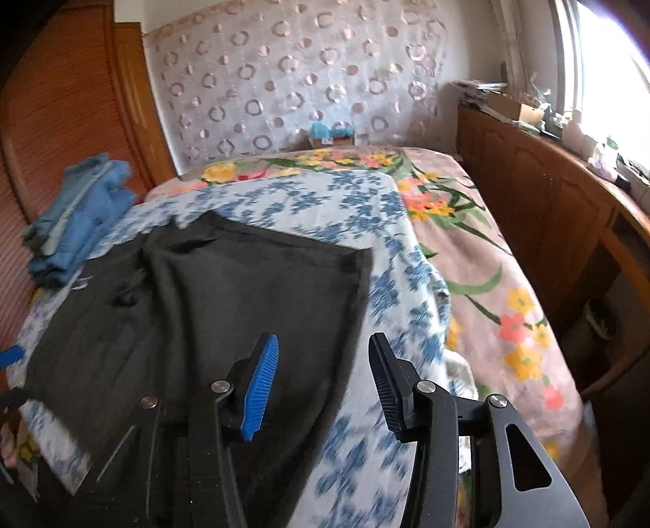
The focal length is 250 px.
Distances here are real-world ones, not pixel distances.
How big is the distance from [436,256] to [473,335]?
6.71 inches

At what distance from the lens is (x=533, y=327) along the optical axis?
11.54 inches

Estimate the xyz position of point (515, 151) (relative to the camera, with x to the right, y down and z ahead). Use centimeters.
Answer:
(98.8, -65.7, 89.6)

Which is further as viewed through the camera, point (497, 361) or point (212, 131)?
point (212, 131)

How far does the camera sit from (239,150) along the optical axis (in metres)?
1.294

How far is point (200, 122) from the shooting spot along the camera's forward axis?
114.2 centimetres

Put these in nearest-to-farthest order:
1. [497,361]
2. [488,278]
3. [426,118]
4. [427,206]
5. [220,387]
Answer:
1. [220,387]
2. [497,361]
3. [488,278]
4. [427,206]
5. [426,118]

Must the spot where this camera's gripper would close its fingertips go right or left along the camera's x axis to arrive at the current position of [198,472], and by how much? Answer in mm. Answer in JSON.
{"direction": "left", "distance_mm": 28}

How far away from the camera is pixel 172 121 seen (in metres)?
1.087

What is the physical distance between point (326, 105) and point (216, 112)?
62.9cm

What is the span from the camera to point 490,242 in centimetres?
42.8

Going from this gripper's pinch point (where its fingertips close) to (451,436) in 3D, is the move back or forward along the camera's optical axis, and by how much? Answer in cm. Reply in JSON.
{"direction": "back", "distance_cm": 8.2}

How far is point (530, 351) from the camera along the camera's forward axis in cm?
26.7

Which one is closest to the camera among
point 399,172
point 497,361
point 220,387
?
point 220,387

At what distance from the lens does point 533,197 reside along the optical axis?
0.845 metres

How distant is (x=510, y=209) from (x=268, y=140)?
1.406 meters

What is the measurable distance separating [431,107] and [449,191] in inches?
47.19

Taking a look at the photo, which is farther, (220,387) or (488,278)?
(488,278)

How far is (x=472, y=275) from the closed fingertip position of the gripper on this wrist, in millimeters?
369

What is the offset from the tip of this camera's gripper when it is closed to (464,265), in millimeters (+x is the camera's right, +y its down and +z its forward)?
(254, -63, 278)

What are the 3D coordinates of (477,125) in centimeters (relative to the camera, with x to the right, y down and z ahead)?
(99.3, -99.3, 118.6)

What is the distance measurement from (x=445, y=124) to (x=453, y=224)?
1.396 m

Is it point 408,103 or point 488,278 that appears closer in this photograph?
point 488,278

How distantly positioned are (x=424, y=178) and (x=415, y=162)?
113mm

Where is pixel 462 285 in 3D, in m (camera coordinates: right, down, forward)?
(0.232, 0.011, 0.377)

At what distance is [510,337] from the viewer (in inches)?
11.63

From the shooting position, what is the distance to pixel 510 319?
31.7 cm
